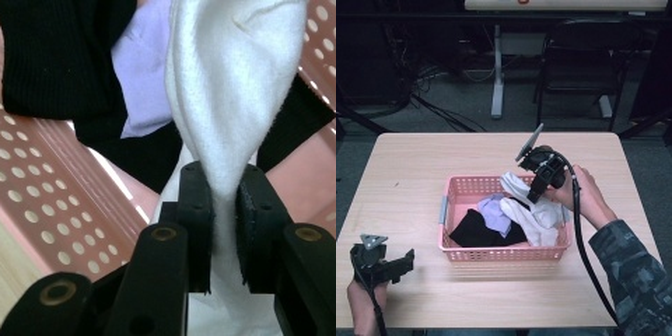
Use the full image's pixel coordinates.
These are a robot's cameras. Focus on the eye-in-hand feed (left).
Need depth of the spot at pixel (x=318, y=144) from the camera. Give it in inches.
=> 8 inches
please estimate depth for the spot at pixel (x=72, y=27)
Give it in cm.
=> 20 centimetres
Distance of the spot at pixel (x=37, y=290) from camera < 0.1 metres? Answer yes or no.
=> yes
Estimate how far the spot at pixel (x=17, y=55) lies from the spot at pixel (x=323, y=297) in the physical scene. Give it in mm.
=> 239 millimetres
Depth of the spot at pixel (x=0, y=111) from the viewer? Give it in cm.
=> 23 centimetres
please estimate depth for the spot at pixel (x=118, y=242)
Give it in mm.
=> 231 millimetres
